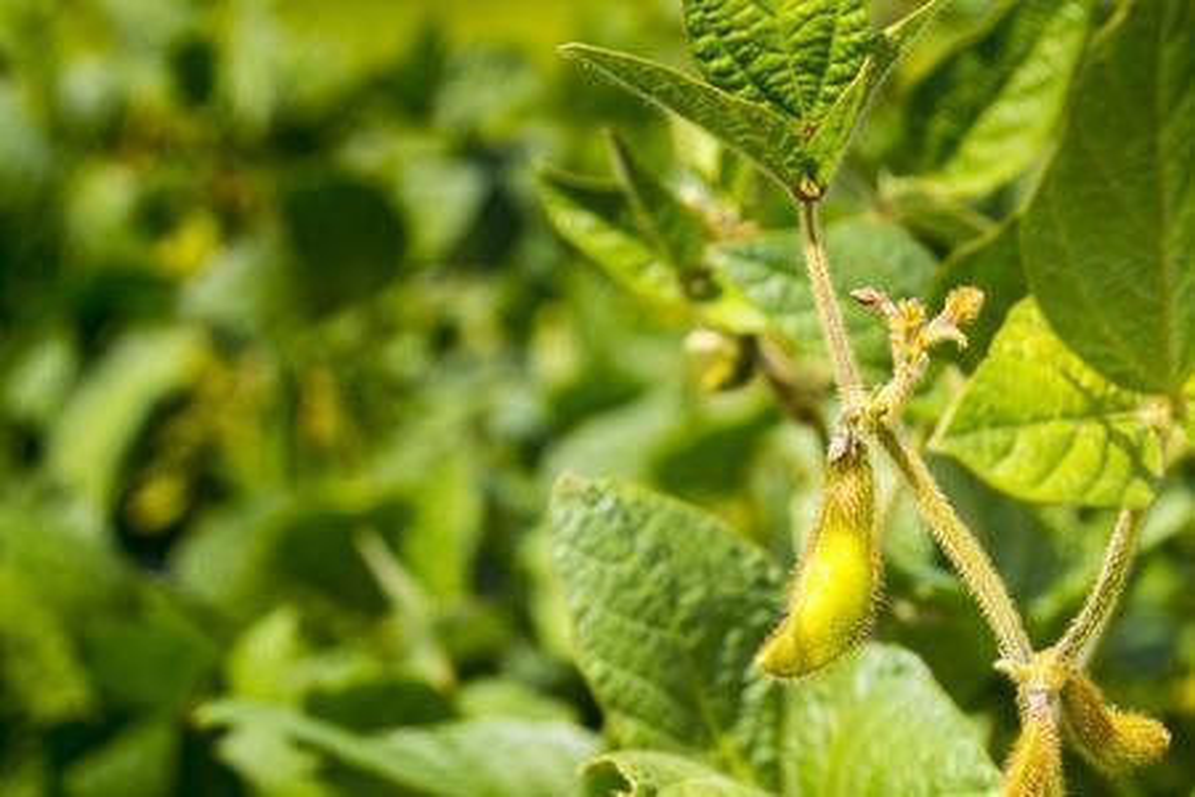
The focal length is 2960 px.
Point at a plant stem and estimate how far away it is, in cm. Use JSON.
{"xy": [962, 551], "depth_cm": 49.6}
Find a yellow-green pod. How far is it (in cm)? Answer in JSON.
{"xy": [829, 577], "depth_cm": 48.7}
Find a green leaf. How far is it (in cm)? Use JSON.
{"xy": [670, 625], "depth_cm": 59.8}
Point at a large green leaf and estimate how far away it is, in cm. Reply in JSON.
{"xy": [707, 110], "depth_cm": 49.6}
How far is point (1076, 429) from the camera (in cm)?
54.1
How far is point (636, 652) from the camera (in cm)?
59.4
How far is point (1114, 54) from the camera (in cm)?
48.4
